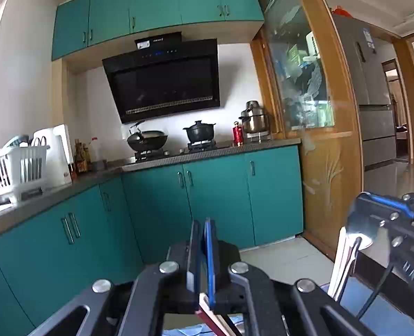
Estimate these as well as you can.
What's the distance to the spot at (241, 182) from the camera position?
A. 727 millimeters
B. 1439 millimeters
B

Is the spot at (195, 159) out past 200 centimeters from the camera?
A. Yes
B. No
B

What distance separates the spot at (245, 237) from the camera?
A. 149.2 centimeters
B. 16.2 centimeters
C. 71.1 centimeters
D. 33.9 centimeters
A

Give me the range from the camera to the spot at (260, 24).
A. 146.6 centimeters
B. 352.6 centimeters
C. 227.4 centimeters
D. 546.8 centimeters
A

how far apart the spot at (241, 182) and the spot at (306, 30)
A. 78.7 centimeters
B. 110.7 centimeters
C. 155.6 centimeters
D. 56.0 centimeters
B

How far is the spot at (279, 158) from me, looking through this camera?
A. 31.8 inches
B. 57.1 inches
B

